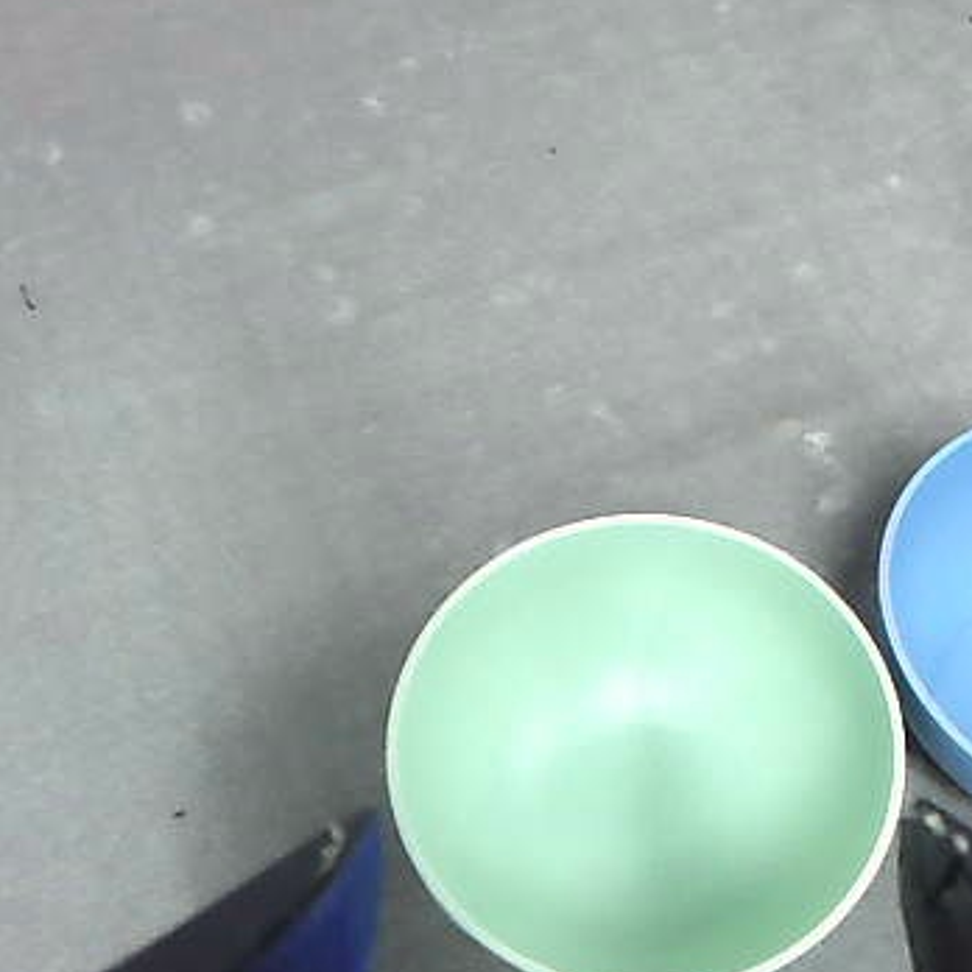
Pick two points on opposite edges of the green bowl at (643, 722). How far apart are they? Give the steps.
Physical span ≈ 15.0 cm
Edges: (386, 756), (903, 756)
Span in the image = 903 − 386 = 517 px
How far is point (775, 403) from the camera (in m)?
0.53
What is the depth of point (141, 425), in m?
0.51
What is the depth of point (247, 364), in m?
0.53
